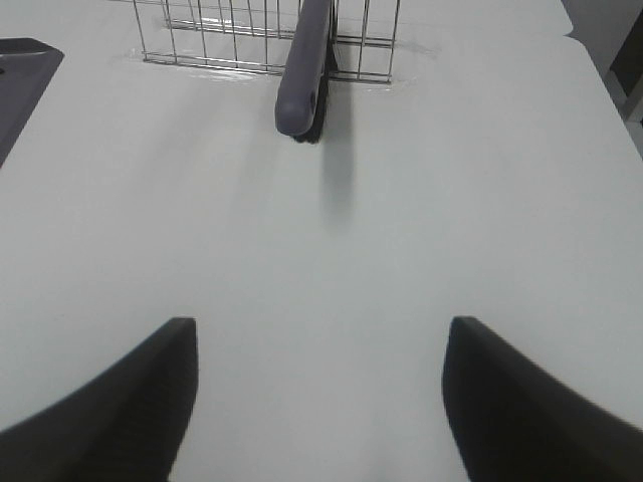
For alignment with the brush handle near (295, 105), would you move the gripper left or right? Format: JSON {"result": "left"}
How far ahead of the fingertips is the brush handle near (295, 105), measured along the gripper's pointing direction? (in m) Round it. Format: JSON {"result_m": 0.25}
